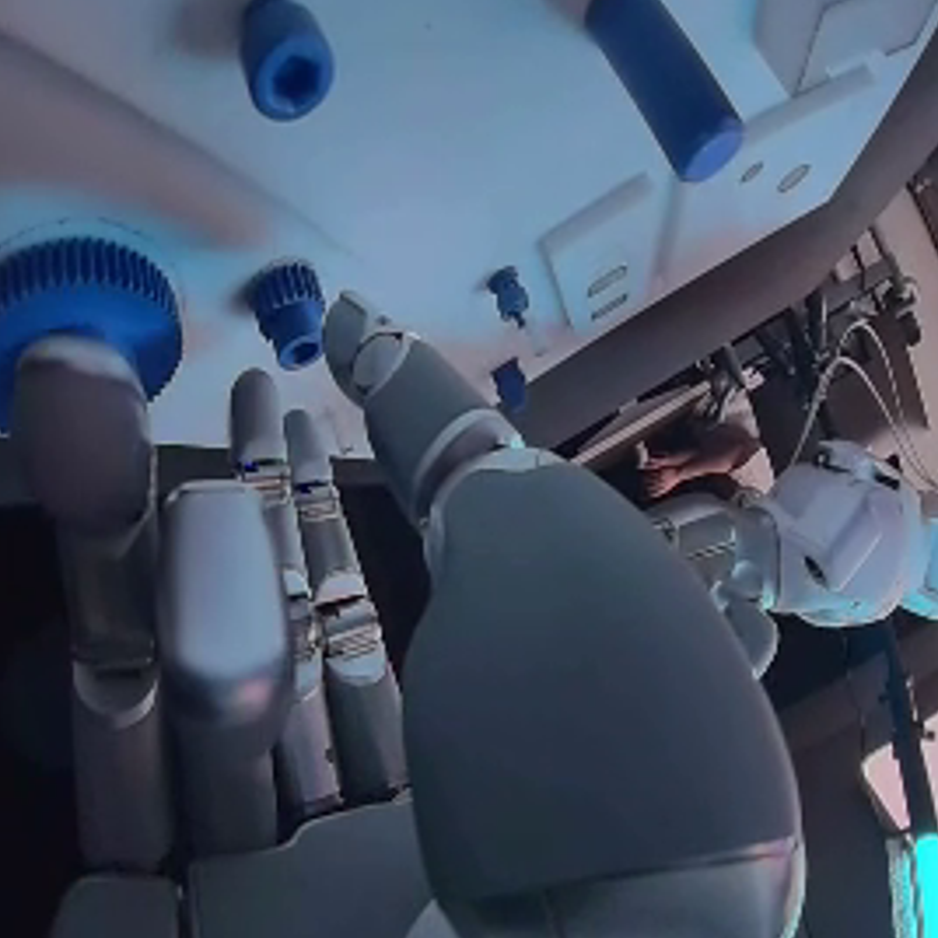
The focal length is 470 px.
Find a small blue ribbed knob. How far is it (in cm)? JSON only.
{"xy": [285, 313], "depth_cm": 12.9}
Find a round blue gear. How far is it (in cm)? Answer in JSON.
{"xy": [68, 313], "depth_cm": 8.6}
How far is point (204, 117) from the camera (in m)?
0.067
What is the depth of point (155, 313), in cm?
10.3
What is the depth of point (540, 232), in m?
0.171
